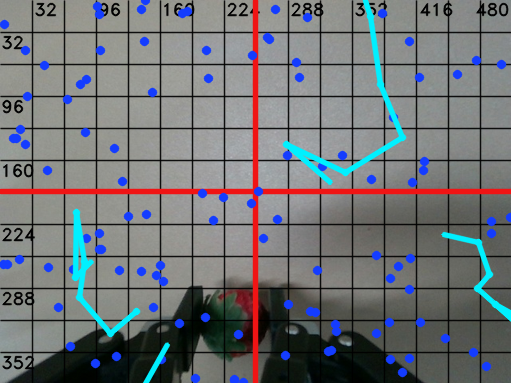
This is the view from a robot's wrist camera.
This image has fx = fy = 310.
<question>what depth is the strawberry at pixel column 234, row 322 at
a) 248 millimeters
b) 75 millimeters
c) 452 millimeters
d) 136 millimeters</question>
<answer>d) 136 millimeters</answer>
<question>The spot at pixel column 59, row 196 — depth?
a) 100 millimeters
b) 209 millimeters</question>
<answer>b) 209 millimeters</answer>
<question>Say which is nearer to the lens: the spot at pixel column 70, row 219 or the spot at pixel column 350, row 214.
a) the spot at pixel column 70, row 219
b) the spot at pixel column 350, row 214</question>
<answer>b) the spot at pixel column 350, row 214</answer>
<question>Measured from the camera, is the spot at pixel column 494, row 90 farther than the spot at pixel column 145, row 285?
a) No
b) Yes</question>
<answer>a) No</answer>
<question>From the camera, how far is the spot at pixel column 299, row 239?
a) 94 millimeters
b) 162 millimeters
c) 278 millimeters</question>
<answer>b) 162 millimeters</answer>
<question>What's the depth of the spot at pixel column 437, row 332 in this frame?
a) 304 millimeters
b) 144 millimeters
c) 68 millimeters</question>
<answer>b) 144 millimeters</answer>
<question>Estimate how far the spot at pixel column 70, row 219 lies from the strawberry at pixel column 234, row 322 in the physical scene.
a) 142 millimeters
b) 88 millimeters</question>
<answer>a) 142 millimeters</answer>
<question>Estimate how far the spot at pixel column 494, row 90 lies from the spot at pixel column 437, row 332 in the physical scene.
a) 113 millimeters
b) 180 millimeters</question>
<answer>a) 113 millimeters</answer>
